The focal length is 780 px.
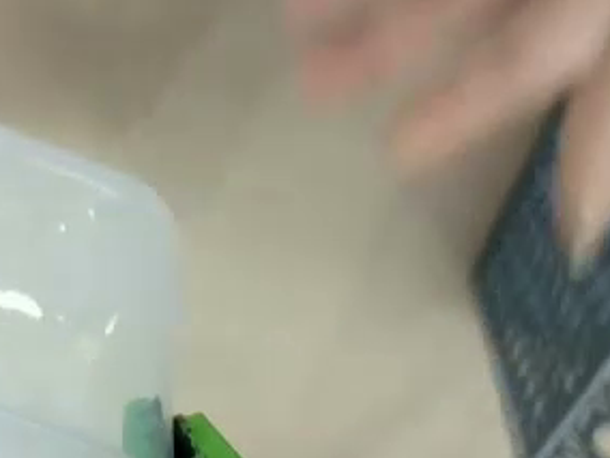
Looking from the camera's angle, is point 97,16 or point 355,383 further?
point 355,383

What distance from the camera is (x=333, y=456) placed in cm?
45.3

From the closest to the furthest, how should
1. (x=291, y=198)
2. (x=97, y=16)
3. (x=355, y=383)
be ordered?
1. (x=97, y=16)
2. (x=291, y=198)
3. (x=355, y=383)

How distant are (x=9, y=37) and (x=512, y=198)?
237 mm

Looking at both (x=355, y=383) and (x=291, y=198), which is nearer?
(x=291, y=198)

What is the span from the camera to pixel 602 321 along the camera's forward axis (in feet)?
0.900

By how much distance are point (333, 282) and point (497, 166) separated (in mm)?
96

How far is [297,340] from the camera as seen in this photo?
1.306 ft

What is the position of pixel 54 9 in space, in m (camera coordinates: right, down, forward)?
(-0.095, -0.087, 0.285)

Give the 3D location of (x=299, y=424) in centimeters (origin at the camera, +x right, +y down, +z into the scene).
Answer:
(-0.1, 11.0, 43.4)

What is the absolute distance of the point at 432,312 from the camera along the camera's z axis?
0.400 m

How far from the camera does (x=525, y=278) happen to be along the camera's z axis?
1.108 ft

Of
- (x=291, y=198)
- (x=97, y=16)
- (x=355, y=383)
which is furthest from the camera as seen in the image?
(x=355, y=383)

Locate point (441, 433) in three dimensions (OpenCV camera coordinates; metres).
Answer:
(0.084, 0.120, 0.453)

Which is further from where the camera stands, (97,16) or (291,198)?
(291,198)

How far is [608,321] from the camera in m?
0.270

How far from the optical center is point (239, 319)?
1.263 ft

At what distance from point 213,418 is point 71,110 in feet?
0.647

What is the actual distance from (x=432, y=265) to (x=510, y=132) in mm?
78

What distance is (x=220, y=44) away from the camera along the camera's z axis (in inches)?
11.98

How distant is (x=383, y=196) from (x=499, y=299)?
7.2cm

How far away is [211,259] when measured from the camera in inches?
14.27

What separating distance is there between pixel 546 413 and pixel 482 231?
0.366 feet
